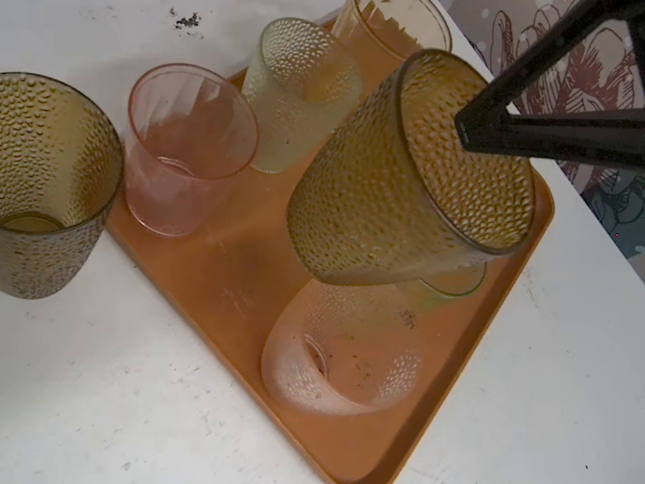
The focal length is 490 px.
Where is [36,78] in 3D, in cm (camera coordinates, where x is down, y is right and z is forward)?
(-7.0, -13.1, 21.3)

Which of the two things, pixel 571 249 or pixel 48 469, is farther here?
pixel 571 249

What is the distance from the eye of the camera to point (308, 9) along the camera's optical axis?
0.51m

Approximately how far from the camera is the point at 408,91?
20.7 centimetres

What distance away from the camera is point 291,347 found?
25.1 centimetres

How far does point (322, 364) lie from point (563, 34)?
0.15 m

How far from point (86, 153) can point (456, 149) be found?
17.6 cm

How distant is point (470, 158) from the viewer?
8.91 inches

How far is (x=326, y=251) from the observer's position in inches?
8.04

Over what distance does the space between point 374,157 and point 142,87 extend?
6.13 inches

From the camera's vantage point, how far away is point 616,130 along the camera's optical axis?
0.19 meters

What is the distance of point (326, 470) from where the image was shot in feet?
0.99

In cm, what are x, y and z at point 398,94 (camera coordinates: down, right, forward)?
(-4.3, 2.2, 17.2)

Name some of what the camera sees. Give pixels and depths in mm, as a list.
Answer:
- frosted cream dimpled tumbler (342, 360): 251 mm
- dark brown dimpled plastic tumbler (404, 169): 165 mm

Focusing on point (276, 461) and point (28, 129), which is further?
point (276, 461)

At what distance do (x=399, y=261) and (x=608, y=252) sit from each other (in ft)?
1.52

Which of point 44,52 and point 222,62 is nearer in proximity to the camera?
point 44,52

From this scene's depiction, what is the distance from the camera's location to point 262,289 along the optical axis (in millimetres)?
335
